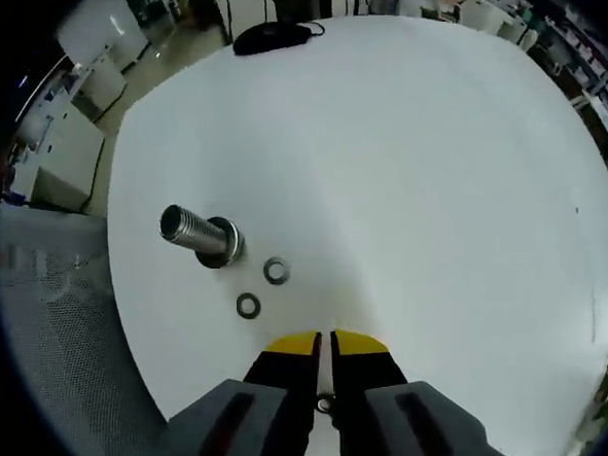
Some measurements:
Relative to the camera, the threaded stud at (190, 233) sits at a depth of 0.101 m.
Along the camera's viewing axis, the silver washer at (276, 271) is 0.149 m out.
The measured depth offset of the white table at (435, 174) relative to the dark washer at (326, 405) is 0.036 m.
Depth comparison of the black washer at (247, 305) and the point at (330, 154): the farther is the point at (330, 154).
